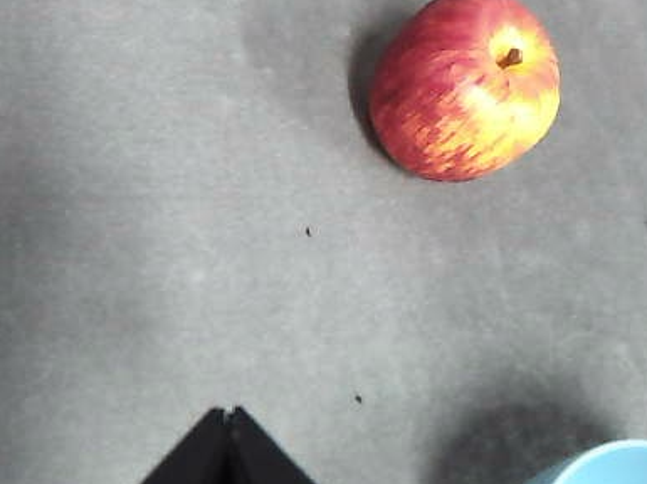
Is the apple at (466, 81) more or less of a hazard to an arm working on the left side of the view than to one on the right?
=> Less.
If you guide a person sharing the camera's view toward the apple at (466, 81) by clock directions, with 12 straight ahead, is it closer to 3 o'clock or 9 o'clock?
=> 3 o'clock.
